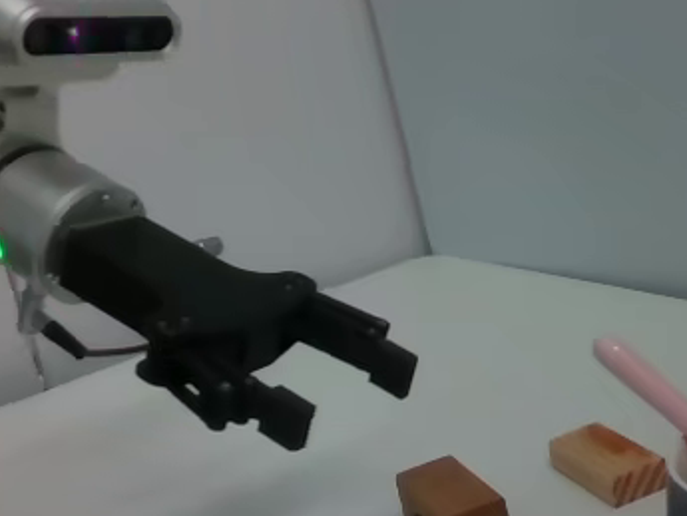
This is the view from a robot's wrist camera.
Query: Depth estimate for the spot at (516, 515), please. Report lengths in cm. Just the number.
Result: 55.7
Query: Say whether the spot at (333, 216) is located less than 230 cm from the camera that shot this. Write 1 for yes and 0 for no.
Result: 1
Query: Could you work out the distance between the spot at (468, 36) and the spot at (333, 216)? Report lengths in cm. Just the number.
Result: 21.2
